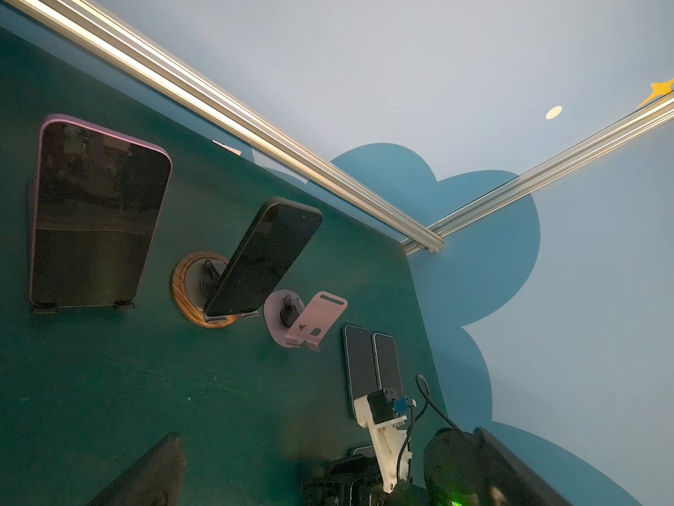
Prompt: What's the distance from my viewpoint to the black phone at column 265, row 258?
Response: about 27.2 centimetres

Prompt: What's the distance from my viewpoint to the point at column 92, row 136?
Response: about 17.4 centimetres

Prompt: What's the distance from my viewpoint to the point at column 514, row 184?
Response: about 71.7 centimetres

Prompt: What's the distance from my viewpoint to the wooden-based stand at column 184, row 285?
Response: about 31.1 centimetres

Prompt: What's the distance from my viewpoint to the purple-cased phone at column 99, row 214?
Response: about 19.9 centimetres

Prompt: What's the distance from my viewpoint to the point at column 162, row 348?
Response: about 27.8 centimetres

